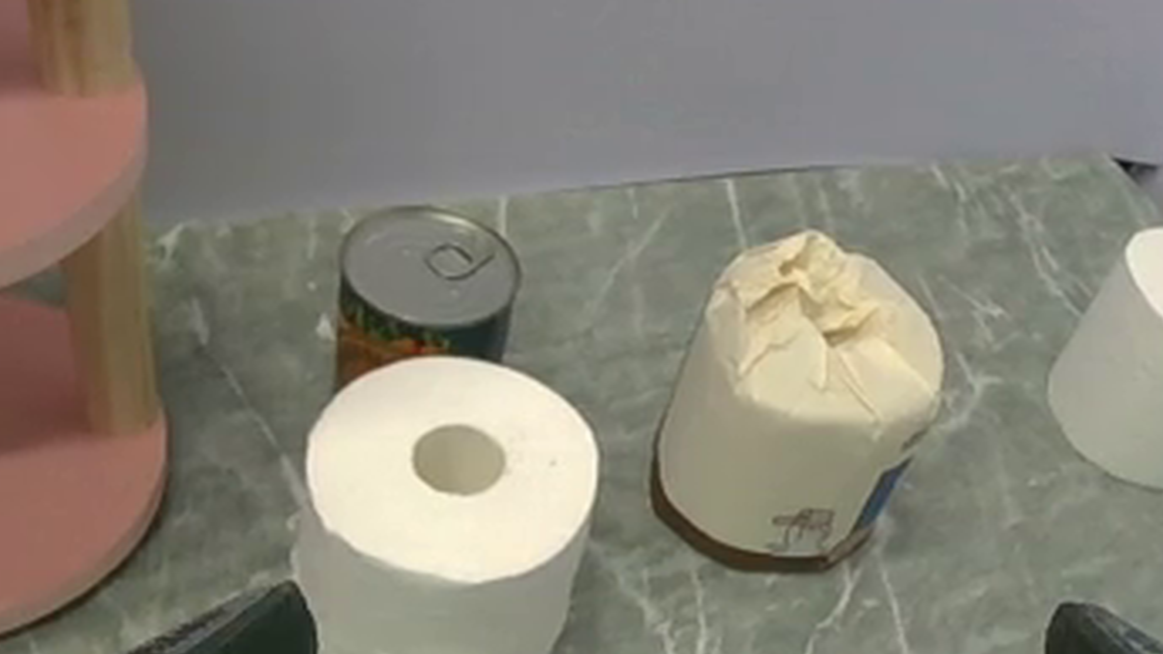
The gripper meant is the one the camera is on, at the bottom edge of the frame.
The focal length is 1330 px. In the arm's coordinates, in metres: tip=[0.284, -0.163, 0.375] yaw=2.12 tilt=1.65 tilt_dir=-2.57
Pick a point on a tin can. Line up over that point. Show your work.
Tin can: pixel (426, 274)
Spot straight below the gripper: below the picture
Gap right in the picture ≈ -0.063 m
Gap up in the picture ≈ 0.348 m
Picture right, in the arm's axes = (cos(yaw), sin(yaw)) = (cos(2.12), sin(2.12)) = (-0.522, 0.853)
Picture up, in the arm's axes = (-sin(yaw), cos(yaw)) = (-0.853, -0.522)
Move = gap right × picture right + gap up × picture up = -0.063 × (-0.522, 0.853) + 0.348 × (-0.853, -0.522) = (-0.264, -0.235) m
Target = tip + move = (0.284, -0.163) + (-0.264, -0.235) = (0.020, -0.398) m
Length of the move = √((-0.264)² + (-0.235)²) = 0.353 m
Lined up already (within 0.02 m)? 0.353 ≥ 0.02, so no
